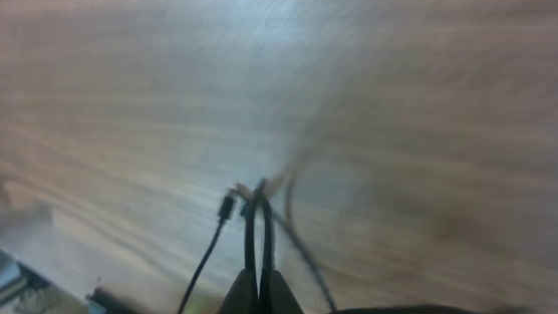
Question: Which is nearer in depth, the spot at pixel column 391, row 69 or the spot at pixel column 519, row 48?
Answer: the spot at pixel column 519, row 48

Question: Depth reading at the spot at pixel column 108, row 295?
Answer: 430 millimetres from the camera.

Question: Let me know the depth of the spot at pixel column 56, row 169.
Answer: Around 373 millimetres.

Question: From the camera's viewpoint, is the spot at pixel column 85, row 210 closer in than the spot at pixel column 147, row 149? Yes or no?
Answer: no

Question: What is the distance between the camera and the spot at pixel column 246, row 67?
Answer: About 203 millimetres.

